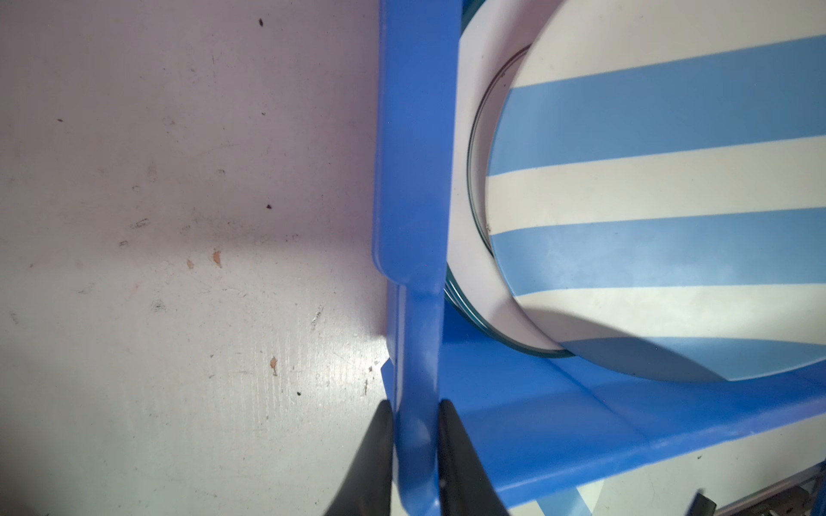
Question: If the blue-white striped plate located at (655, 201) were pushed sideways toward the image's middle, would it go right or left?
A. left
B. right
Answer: A

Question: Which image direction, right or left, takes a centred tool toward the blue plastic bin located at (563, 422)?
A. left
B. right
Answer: B

